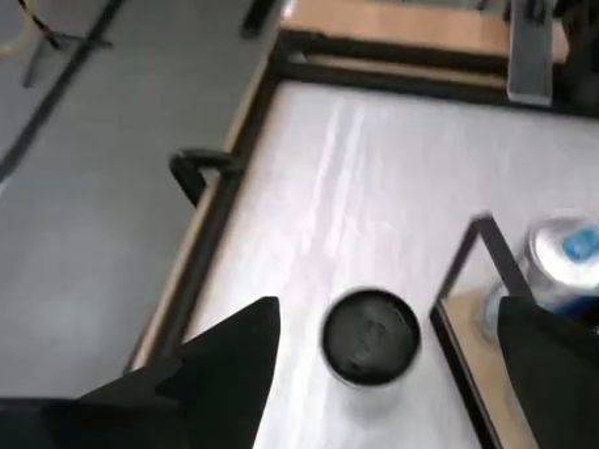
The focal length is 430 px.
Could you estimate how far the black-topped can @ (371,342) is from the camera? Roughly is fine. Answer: Somewhere near 23 centimeters.
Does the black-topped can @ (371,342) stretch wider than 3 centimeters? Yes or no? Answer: Yes
